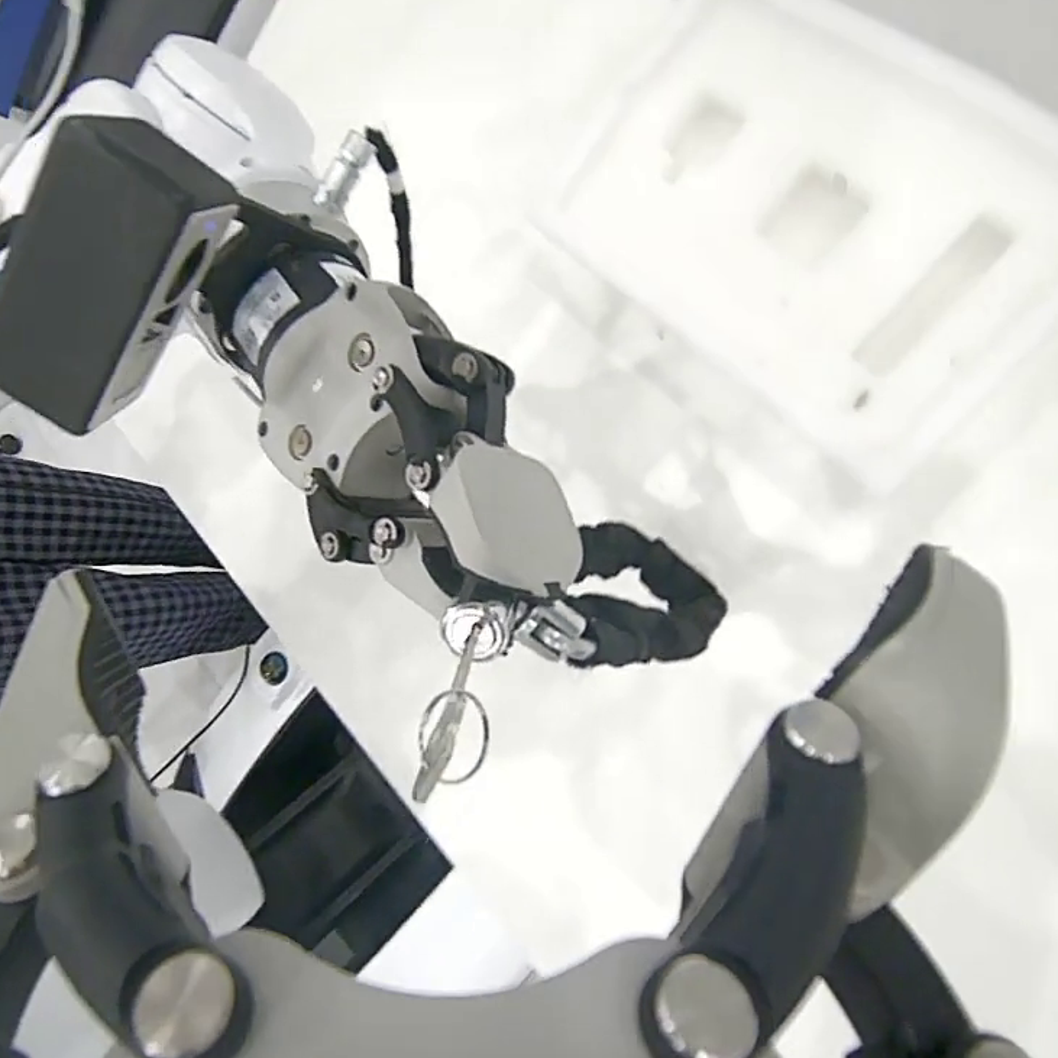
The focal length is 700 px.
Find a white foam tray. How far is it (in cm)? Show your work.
Pixel: (841, 212)
Opposite edges: (721, 366), (956, 61)
Size in the image = sqrt((956 - 721)**2 + (366 - 61)**2) = 385 px
Real size ~ 20.5 cm
Depth = focal length * real size / size in the image = 700 * 20.5 / 385 = 37.3 cm
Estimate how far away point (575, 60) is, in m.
0.510
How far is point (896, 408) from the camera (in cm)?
38.3
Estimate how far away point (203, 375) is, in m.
0.700
